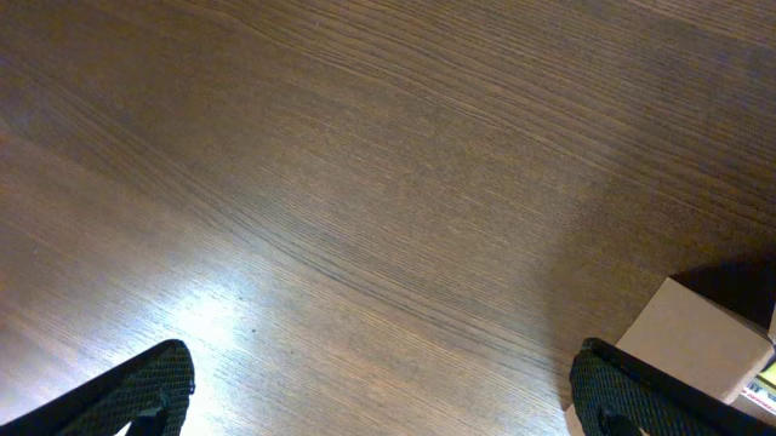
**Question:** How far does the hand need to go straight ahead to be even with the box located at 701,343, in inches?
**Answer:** 3.6

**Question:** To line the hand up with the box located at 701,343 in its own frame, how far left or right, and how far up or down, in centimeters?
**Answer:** right 17.3 / down 8.4

